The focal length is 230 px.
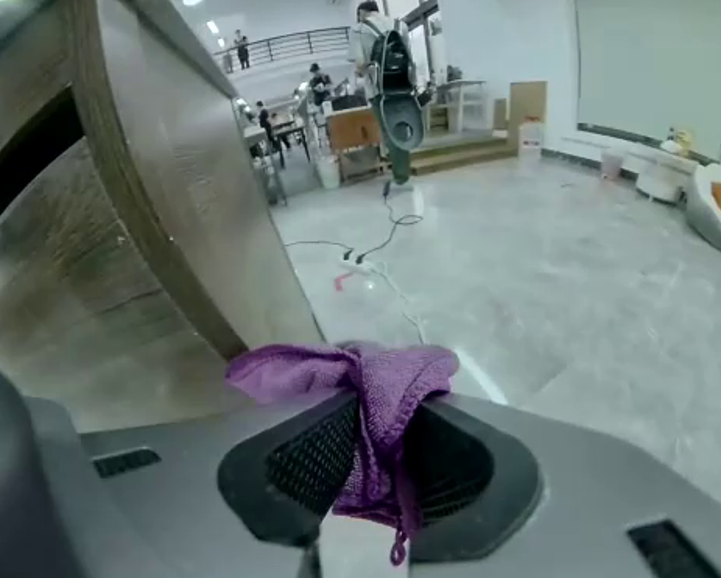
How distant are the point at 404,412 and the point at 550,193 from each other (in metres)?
2.068

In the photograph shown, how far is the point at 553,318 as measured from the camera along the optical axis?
0.662 metres

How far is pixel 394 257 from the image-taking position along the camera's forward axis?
1.104 meters

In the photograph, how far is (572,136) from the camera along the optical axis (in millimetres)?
1798

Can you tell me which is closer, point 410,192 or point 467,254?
point 467,254

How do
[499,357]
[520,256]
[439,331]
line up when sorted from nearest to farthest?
[499,357] → [439,331] → [520,256]

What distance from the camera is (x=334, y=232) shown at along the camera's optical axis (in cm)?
142.7

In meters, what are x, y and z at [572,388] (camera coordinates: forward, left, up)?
(0.482, -0.571, -0.289)

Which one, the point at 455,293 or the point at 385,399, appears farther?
the point at 455,293

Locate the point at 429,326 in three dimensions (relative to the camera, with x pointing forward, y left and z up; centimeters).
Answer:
(76.9, -22.8, -12.8)

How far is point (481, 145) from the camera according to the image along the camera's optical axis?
2.284 meters

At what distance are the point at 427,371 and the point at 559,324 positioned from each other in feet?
2.750

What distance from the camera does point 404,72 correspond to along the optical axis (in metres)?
1.293

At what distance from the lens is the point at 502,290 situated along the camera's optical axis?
81.2 cm

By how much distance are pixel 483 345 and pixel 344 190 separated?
6.021 ft

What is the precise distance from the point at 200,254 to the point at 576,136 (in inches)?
138.20

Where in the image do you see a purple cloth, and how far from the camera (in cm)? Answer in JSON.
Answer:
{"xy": [372, 412], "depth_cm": 9.7}

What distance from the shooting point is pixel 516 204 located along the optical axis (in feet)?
4.342
